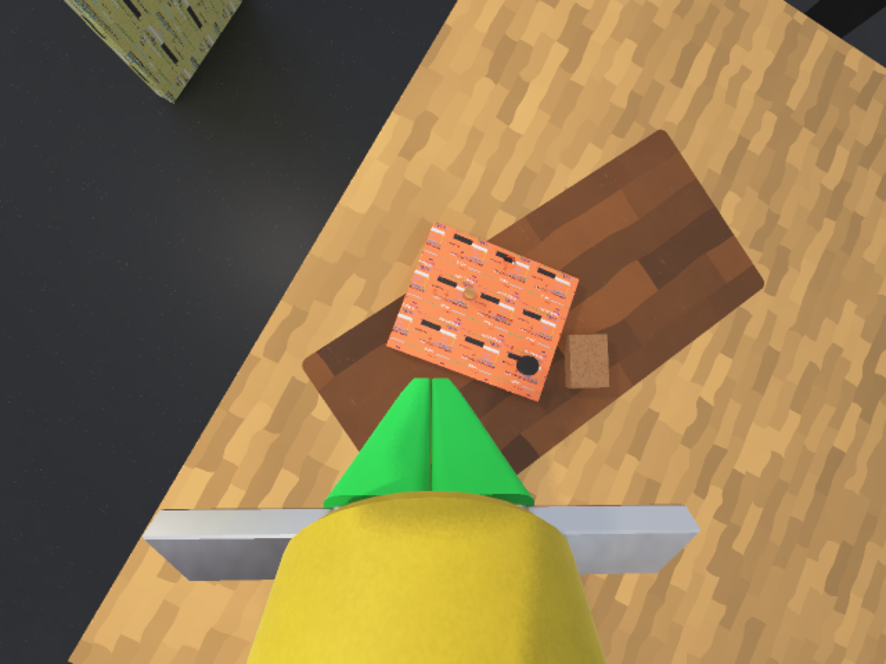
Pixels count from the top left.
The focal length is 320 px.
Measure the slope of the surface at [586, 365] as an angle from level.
0 deg
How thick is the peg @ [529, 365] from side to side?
1 inch
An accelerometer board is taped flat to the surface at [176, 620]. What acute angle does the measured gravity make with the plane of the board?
90 deg
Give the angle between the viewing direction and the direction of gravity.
7 deg
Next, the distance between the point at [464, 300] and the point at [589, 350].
7 inches
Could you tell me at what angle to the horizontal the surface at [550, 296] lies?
0 deg
